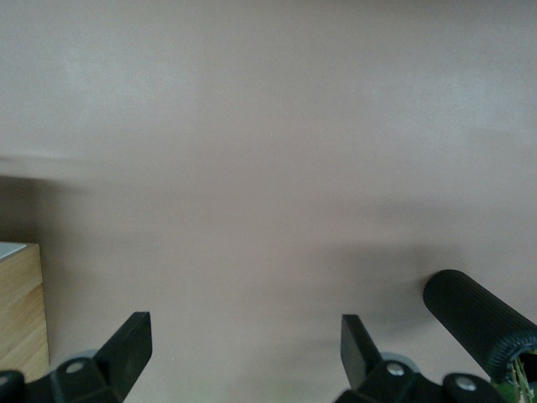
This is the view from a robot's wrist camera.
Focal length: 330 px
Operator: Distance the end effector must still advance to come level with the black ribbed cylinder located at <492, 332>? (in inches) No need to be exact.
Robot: 10 inches
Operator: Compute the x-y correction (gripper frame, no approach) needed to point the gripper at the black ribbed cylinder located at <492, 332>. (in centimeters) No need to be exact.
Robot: right: 32 centimeters and down: 15 centimeters
